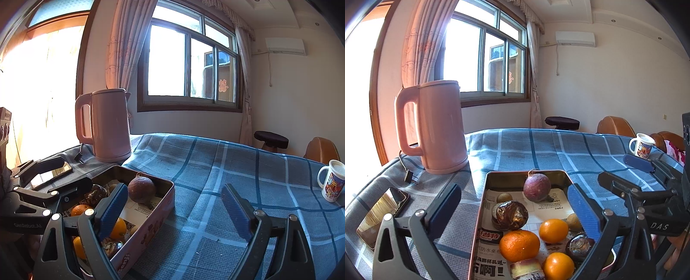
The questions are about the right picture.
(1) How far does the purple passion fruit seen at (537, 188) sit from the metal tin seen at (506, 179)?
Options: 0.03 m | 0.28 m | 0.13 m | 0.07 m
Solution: 0.07 m
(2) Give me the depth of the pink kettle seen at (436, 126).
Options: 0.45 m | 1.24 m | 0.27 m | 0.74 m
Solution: 0.27 m
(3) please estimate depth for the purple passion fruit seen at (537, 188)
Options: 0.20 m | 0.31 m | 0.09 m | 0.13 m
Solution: 0.20 m
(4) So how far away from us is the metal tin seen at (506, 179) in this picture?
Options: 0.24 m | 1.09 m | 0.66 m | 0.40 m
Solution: 0.24 m
